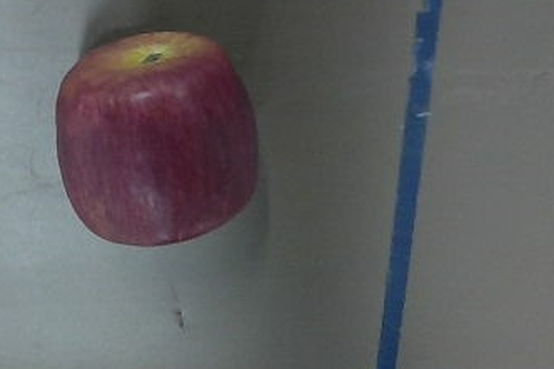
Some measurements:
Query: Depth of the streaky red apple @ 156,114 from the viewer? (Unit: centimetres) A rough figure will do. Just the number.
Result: 26
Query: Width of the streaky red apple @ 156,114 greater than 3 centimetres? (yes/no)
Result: Yes
